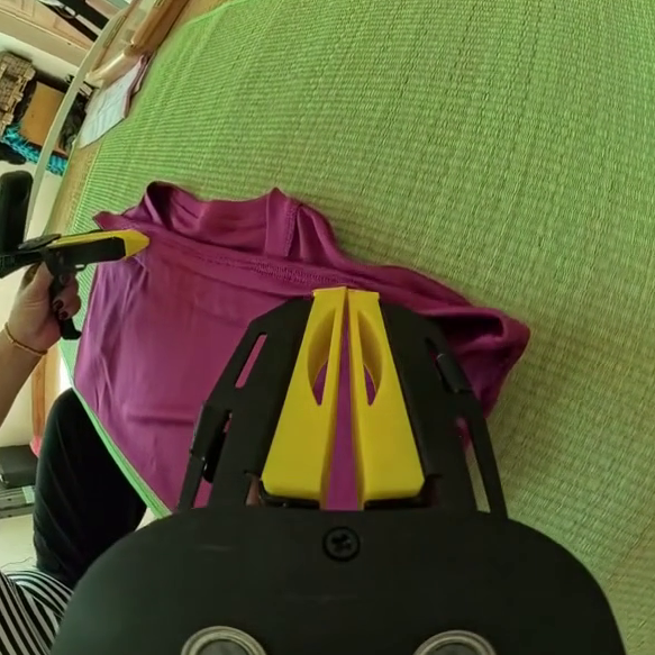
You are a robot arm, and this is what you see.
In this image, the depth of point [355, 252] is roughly 22.9 cm.
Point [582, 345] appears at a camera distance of 15.2 cm.
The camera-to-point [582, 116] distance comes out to 14.2 cm.
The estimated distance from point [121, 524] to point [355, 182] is 69.6 cm.
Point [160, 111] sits 40.9 cm from the camera.
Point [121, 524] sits 47.4 cm from the camera.
